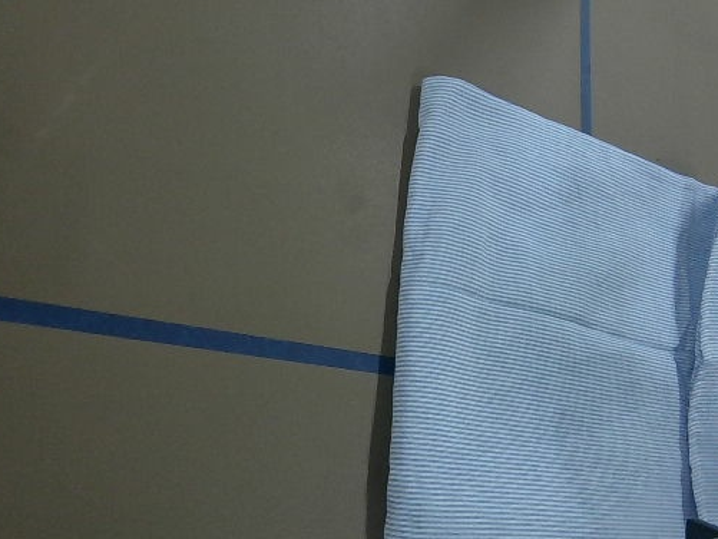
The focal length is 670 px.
sensor-to-surface at [145, 290] distance: 31 cm.
estimated depth of the surface at [320, 317]: 35 cm.
farther from viewpoint the surface at [208, 377] vs the surface at [582, 178]: The surface at [582, 178].
depth at the surface at [45, 123]: 31 cm.
estimated depth of the surface at [172, 311]: 32 cm.
the surface at [258, 363] depth (from camera): 33 cm.
true distance the surface at [145, 290] to the surface at [45, 123]: 9 cm.
